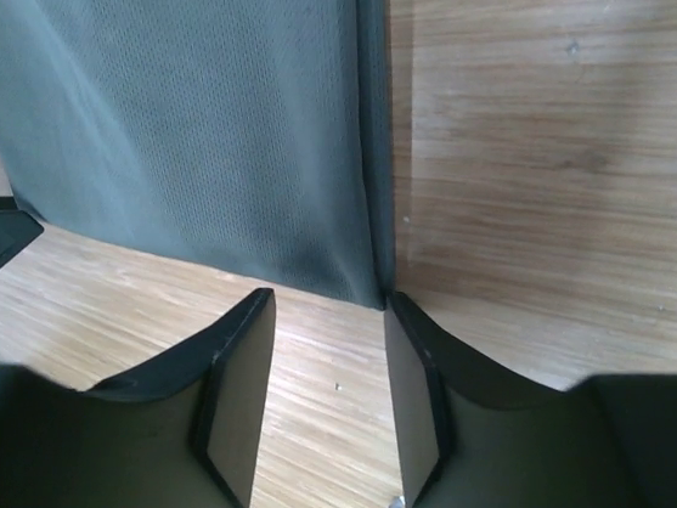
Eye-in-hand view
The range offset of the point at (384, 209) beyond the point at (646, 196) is 3.4 centimeters.
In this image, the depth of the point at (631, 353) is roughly 11.9 centimeters.
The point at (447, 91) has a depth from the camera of 11.3 centimeters.
